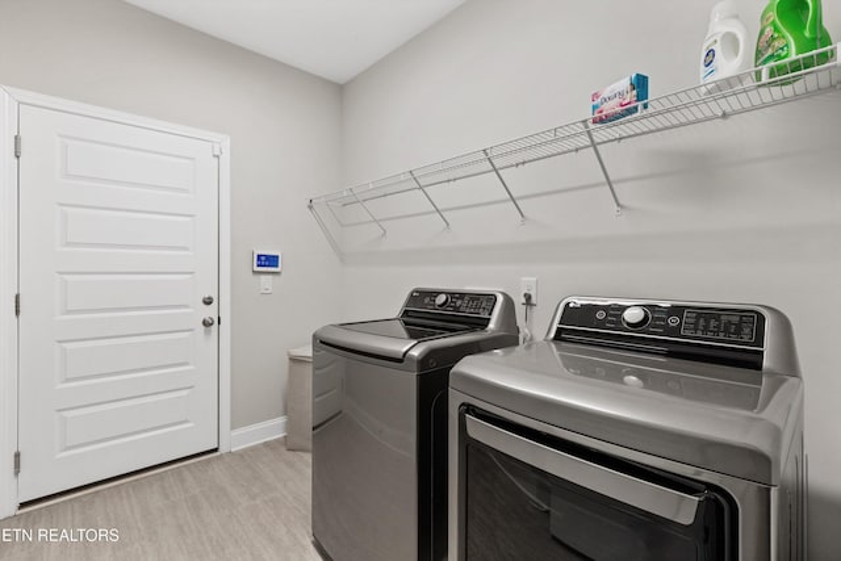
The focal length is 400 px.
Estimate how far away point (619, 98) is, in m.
1.163
